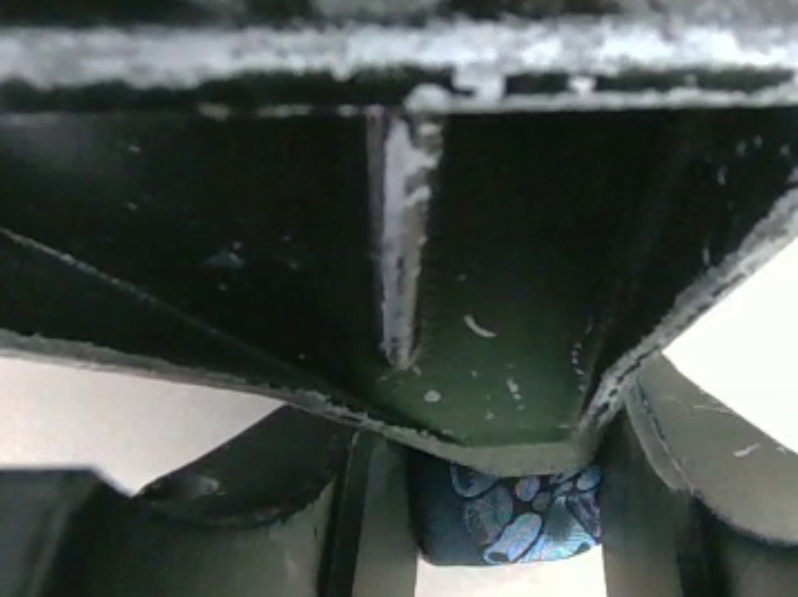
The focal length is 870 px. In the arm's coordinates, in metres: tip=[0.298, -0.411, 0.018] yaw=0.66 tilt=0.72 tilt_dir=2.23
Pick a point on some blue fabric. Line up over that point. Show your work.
Blue fabric: pixel (475, 517)
Where the gripper would land: (509, 320)
Offset right in the image ≈ -0.004 m
Offset up in the image ≈ -0.018 m
Image right, in the arm's axes = (cos(yaw), sin(yaw)) = (cos(0.66), sin(0.66)) = (0.790, 0.613)
Image up, in the arm's axes = (-sin(yaw), cos(yaw)) = (-0.613, 0.790)
Move = offset right * image right + offset up * image up = -0.004 * (0.790, 0.613) + (-0.018) * (-0.613, 0.790) = (0.008, -0.017) m
Target = tip + move = (0.298, -0.411) + (0.008, -0.017) = (0.306, -0.428) m
Length of the move = sqrt(0.008^2 + (-0.017)^2) = 0.019 m
Lined up before moving (within 0.02 m)? 0.019 < 0.02, so yes
